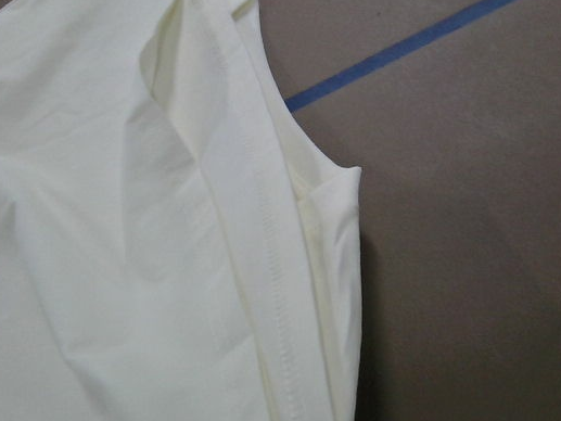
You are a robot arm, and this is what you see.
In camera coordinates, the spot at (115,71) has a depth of 13.5 in.
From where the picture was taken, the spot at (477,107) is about 10.3 in away.
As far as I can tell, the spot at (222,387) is 10.8 in from the camera.
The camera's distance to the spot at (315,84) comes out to 11.7 in.
